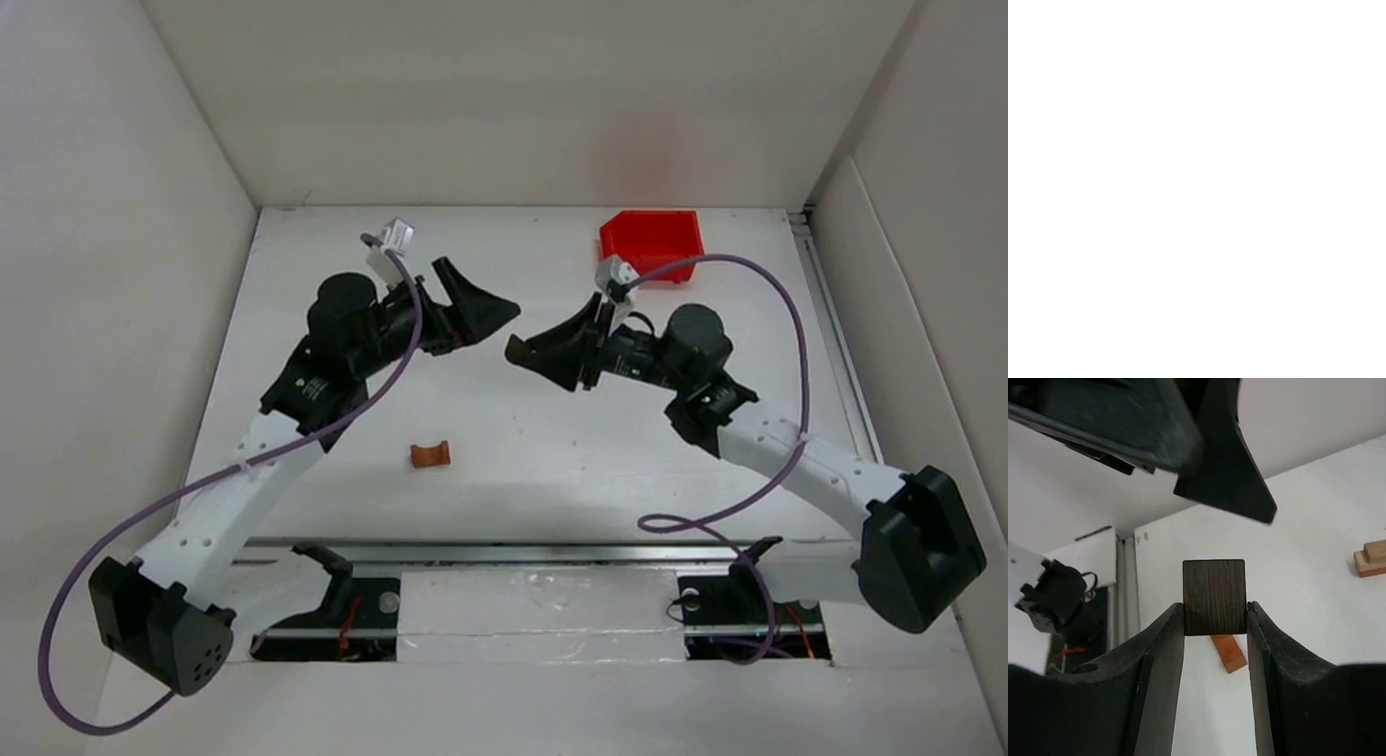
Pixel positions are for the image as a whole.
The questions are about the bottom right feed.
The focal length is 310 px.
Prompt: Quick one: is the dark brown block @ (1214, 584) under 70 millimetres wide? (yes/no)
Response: yes

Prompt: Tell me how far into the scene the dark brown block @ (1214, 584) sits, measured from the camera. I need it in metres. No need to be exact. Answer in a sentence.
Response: Along the camera's viewing axis, the dark brown block @ (1214, 584) is 0.15 metres out.

